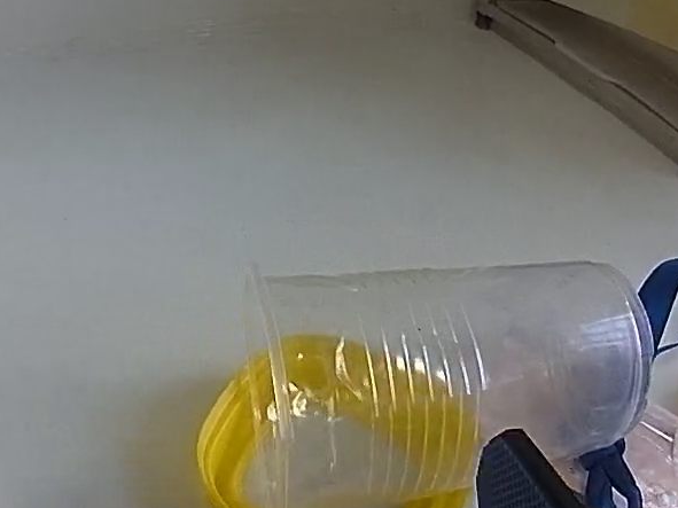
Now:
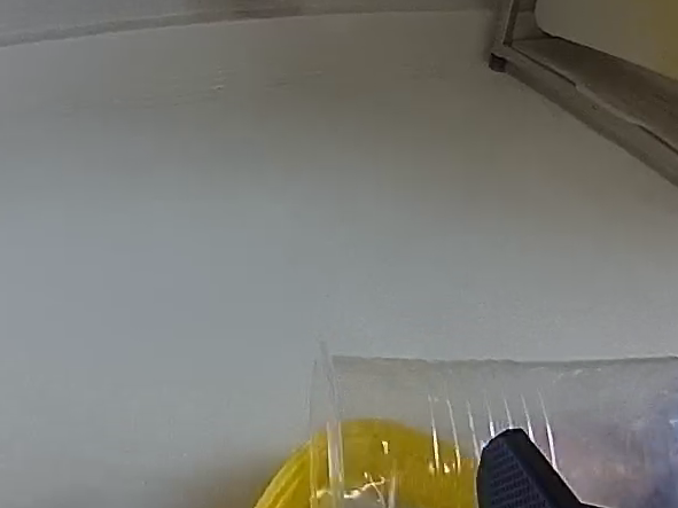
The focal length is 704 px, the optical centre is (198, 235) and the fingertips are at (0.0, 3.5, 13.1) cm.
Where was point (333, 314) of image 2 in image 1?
[296, 241]
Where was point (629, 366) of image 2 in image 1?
[544, 272]
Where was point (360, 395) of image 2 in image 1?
[292, 310]
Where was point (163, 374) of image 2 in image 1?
[134, 295]
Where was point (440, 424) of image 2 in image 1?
[371, 338]
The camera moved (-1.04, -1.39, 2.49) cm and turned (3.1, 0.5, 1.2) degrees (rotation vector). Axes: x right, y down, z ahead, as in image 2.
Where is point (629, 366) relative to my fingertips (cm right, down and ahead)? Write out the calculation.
Same point in image 1: (544, 272)
Lens distortion: too large to triangulate
Estimated depth ≈ 13.6 cm
Right of the camera ≈ 9.8 cm
Down from the camera ≈ 3.0 cm
Offset = (right, down, depth) - fingertips = (9.8, 3.0, 13.6) - (0.0, 3.5, 13.1) = (9.8, -0.5, 0.5) cm
Between the fingers? no
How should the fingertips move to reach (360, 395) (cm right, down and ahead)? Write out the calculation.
Same point in image 1: (292, 310)
Lens distortion: small
With the camera's turn undone = (292, 310) rotated by (-3.1, -0.5, -1.2) degrees = (288, 347)
Parallax in x = 288 - 360 = -72 px
Pixels from centre = 288 - 198 = 90 px
Depth = (focal length × move right - pixels from centre × move ahead) / parallax = (704 × (-1.04) - 90 × 2.49) / (-72) = (-732.16 - 224.1) / (-72) = -956.26 / (-72) = 13.3 cm
Right of the camera ≈ 3.2 cm
Down from the camera ≈ 3.1 cm
Offset = (right, down, depth) - fingertips = (3.2, 3.1, 13.3) - (0.0, 3.5, 13.1) = (3.2, -0.4, 0.2) cm
Between the fingers? maybe
